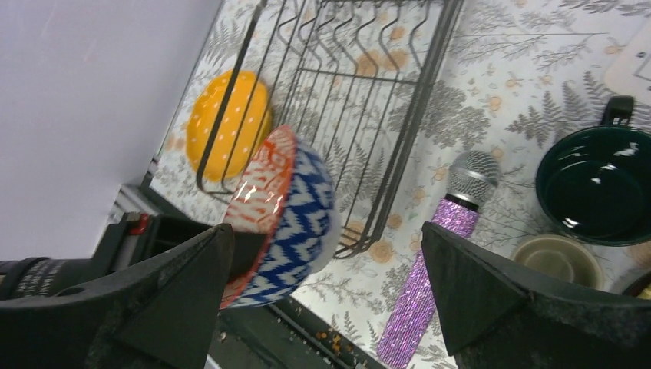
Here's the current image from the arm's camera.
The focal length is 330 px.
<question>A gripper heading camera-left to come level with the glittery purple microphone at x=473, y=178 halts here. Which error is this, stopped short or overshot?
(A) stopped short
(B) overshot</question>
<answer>B</answer>
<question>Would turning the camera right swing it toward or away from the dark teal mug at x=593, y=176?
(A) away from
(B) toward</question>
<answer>B</answer>
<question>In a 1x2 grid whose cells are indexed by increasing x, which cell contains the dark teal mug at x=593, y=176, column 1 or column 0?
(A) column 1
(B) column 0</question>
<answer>A</answer>
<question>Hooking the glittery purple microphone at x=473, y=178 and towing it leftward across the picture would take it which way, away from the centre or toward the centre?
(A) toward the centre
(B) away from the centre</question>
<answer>A</answer>
